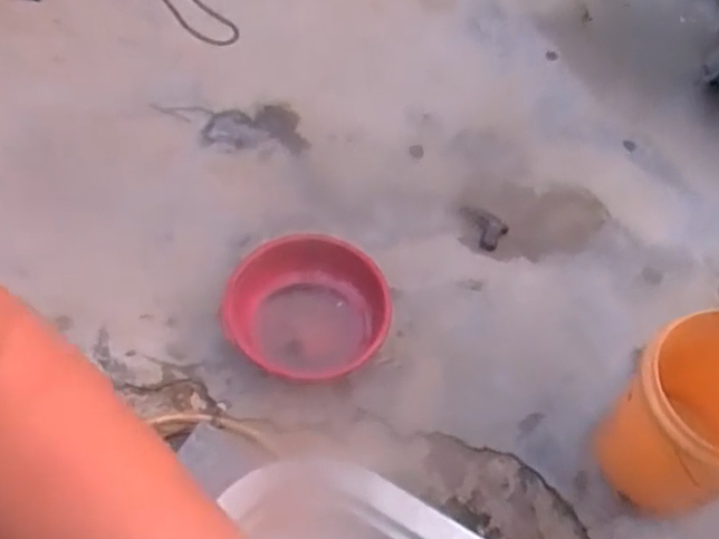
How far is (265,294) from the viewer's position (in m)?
1.78

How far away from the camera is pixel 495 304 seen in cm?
195.5

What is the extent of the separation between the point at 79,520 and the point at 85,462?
2.7 cm

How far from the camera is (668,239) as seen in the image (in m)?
2.19

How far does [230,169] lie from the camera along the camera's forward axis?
2136 millimetres

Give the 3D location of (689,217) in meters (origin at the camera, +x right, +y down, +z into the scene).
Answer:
(0.967, -0.151, 2.251)

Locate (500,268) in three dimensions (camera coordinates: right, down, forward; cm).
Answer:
(39.0, -0.1, 208.3)

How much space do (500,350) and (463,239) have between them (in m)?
0.33

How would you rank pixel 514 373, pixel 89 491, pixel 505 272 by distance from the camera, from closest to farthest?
pixel 89 491, pixel 514 373, pixel 505 272

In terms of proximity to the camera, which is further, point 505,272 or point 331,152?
point 331,152

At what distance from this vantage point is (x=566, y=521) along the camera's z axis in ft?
5.58

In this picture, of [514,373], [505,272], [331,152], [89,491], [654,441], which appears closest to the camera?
[89,491]

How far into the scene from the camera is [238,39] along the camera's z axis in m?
2.58

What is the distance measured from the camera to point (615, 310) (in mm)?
1914

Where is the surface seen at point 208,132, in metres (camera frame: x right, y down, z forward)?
(-0.469, -0.422, 2.263)

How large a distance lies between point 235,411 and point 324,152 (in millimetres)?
918

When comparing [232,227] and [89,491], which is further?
[232,227]

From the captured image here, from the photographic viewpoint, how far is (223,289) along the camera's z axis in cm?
176.1

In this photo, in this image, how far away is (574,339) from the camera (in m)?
1.89

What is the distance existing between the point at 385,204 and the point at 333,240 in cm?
19.0

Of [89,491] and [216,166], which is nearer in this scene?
[89,491]

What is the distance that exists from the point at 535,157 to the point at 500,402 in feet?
2.62

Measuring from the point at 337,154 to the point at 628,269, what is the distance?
2.961 feet
